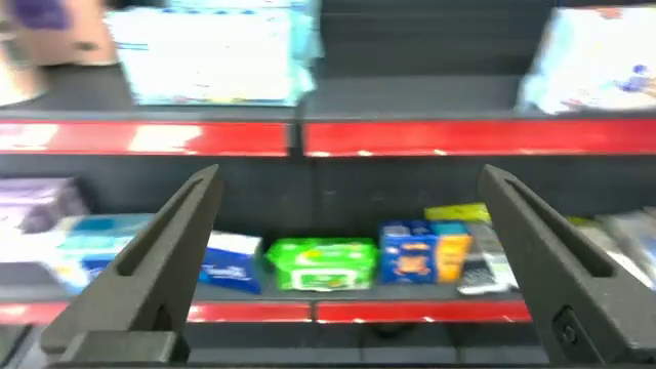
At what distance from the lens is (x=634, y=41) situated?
1.181 feet

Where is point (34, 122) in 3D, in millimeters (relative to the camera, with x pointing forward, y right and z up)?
(397, -350, 83)

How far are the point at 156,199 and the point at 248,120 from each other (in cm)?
52.7

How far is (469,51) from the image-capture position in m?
0.57

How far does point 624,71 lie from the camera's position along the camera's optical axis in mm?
376

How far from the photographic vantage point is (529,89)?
0.41 metres

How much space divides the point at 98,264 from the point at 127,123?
0.34m

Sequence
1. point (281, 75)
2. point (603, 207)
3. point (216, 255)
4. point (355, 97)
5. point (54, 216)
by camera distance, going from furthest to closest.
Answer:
point (603, 207) > point (54, 216) > point (216, 255) > point (355, 97) > point (281, 75)

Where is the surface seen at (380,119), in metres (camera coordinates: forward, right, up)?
(0.396, 0.063, 0.085)

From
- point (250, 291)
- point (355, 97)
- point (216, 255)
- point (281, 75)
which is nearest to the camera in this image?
point (281, 75)

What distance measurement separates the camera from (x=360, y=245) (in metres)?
0.64

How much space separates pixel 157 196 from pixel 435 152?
0.67m

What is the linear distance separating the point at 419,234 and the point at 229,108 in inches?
15.58

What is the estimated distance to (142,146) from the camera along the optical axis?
399mm

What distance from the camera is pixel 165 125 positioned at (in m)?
0.39

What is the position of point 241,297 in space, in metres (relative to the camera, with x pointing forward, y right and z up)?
(0.646, -0.166, -0.205)

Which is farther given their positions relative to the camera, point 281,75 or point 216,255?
point 216,255

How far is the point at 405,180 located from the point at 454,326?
0.50m

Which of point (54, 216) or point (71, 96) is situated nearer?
point (71, 96)

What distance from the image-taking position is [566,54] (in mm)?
379

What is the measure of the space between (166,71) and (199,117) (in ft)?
0.22

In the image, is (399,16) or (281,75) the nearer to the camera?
(281,75)

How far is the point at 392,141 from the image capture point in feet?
1.32
